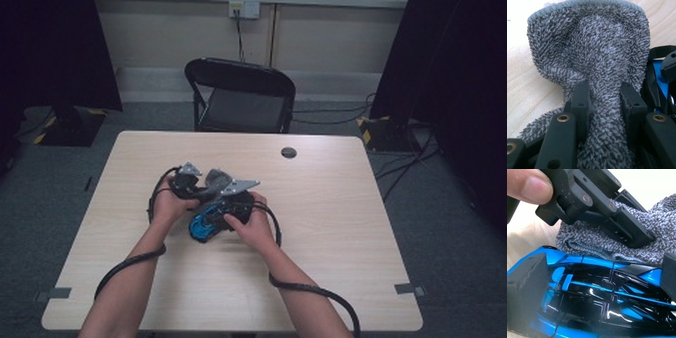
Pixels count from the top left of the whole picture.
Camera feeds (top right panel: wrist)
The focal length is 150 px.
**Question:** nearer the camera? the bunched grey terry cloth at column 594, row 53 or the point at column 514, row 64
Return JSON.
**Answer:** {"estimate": "bunched grey terry cloth at column 594, row 53"}

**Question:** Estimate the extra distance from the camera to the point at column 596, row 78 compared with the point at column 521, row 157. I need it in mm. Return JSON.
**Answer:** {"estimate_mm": 32}

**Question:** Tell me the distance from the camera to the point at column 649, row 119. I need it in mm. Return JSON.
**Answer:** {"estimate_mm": 65}

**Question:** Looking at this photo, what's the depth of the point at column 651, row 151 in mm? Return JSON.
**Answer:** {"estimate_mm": 63}

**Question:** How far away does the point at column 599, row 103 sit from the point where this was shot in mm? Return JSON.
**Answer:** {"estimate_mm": 78}

